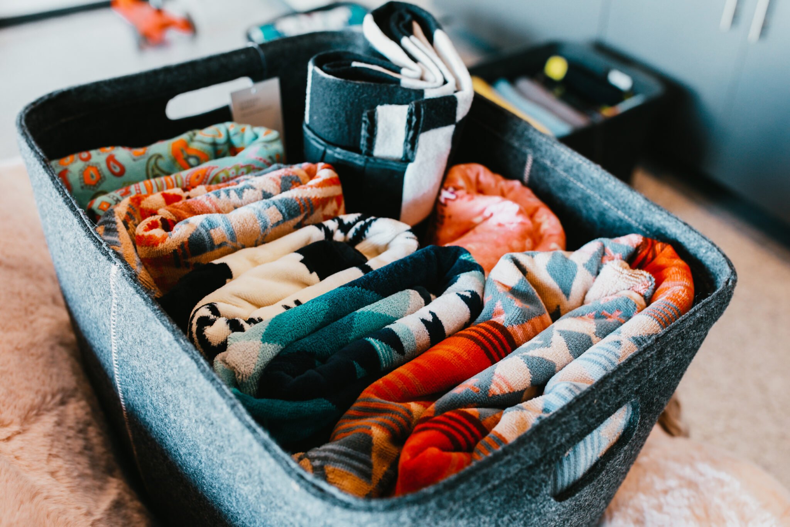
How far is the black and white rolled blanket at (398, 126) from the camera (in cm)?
66.7
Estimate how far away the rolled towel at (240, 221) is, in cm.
56.7
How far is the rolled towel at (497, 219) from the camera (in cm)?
68.2
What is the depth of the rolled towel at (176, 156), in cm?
66.8
